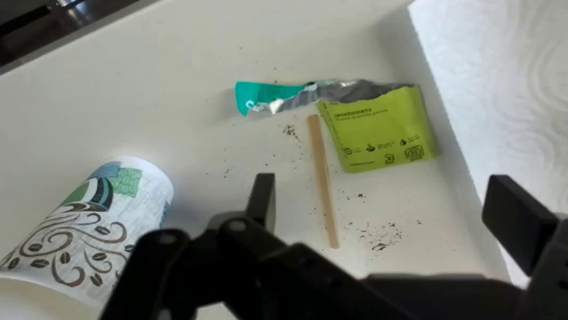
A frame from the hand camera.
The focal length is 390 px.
Q: I'd like to know which is nearer the camera: the green wrapper at (382, 128) or the straw at (323, 182).
A) the green wrapper B) the straw
A: A) the green wrapper
Q: Could you check if the paper cup at (95, 236) is closer to the camera than 16 centimetres?
A) Yes B) No
A: B) No
Q: From the camera, how far is point (449, 301)?
A) 17.4 centimetres B) 4.3 centimetres C) 8.7 centimetres
A: C) 8.7 centimetres
Q: Which one is more distant from the lens: point (310, 2) or point (109, 310)?
A) point (109, 310) B) point (310, 2)
A: B) point (310, 2)
Q: Which is closer to where the photo was taken from, point (530, 134) or point (486, 231)?
A) point (530, 134) B) point (486, 231)
A: A) point (530, 134)
Q: Say the depth of point (338, 214).
A) 198.2 centimetres B) 31.2 centimetres C) 107.0 centimetres D) 57.8 centimetres
A: B) 31.2 centimetres
